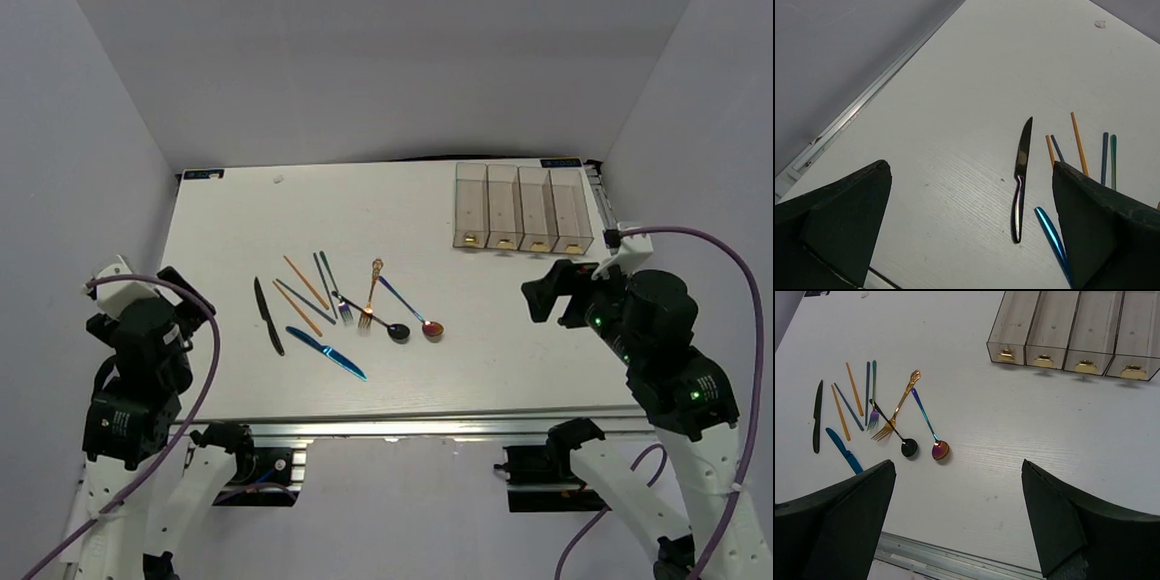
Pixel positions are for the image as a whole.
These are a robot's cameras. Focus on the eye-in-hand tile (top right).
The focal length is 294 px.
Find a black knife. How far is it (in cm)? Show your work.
Pixel: (1022, 176)
Edge pixels: (1014, 243), (1025, 123)
Span in the image = √((1025 − 1014)² + (243 − 123)²) = 121 px
Actual span ≈ 20.2 cm
Depth = focal length × actual span / span in the image = 294 × 20.2 / 121 = 49.1 cm
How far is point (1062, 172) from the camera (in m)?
0.131
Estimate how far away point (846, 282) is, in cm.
10.3
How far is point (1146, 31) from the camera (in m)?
0.665
